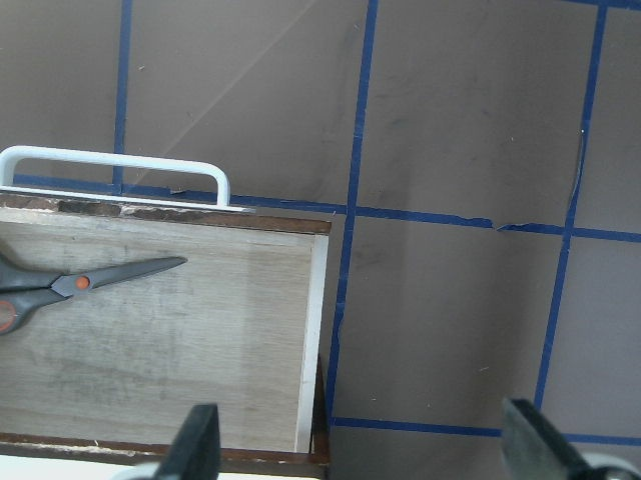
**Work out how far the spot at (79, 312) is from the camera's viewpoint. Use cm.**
Its depth is about 36.5 cm.

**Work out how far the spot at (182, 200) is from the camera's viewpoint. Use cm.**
Its depth is about 48.2 cm.

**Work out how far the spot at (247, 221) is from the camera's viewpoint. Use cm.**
Its depth is about 30.7 cm.

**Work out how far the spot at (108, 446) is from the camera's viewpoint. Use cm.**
Its depth is about 29.7 cm.

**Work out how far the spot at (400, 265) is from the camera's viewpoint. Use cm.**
Its depth is about 49.7 cm.

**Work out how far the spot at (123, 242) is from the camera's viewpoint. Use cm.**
Its depth is about 36.4 cm.

